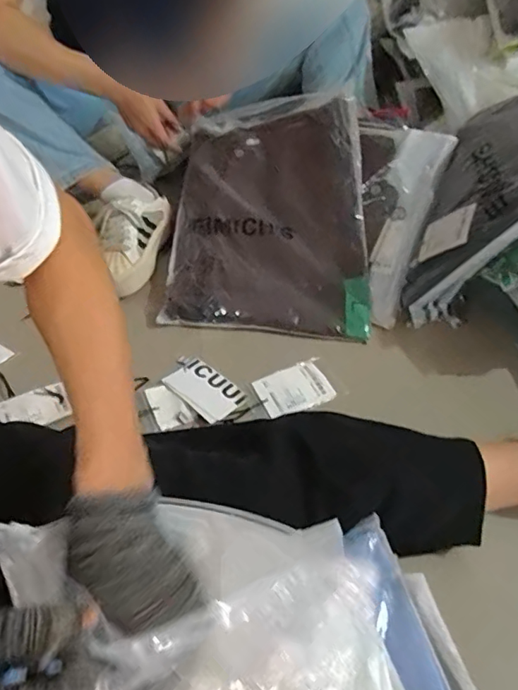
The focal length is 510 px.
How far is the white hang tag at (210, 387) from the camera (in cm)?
69.0
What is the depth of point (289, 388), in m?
0.696
